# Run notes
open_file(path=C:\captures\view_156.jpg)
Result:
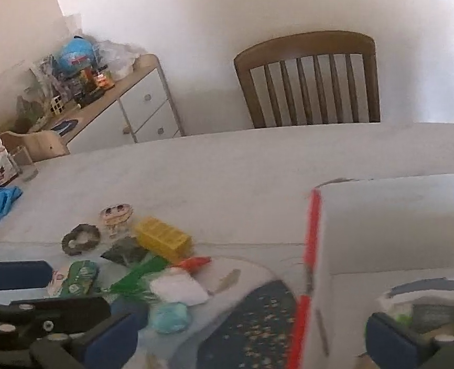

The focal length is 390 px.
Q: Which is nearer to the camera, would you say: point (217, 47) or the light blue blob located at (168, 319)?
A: light blue blob located at (168, 319)
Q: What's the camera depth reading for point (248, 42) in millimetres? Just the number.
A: 1286
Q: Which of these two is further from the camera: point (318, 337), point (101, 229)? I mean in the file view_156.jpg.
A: point (101, 229)
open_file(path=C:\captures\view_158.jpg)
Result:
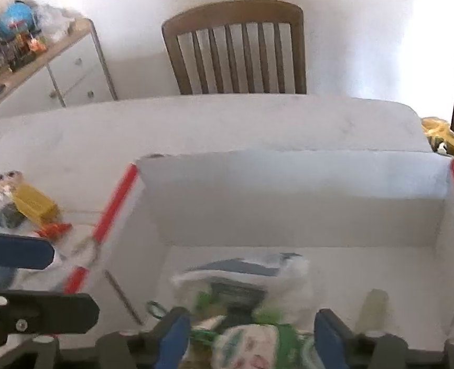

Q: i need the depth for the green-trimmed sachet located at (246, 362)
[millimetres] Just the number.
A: 236
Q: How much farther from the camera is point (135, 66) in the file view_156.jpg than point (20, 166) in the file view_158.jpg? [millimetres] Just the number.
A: 752
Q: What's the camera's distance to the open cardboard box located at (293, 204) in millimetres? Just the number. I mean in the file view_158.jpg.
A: 341
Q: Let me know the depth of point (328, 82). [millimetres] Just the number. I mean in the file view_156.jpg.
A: 1223
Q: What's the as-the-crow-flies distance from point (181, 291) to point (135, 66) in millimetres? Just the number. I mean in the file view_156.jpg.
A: 1170
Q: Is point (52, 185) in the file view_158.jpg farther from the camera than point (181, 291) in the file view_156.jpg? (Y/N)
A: Y
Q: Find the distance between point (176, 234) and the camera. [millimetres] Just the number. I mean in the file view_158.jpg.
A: 390
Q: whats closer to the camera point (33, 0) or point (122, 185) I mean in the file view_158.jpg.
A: point (122, 185)
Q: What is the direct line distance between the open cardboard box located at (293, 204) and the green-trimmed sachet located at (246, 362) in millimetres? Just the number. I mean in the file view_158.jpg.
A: 151
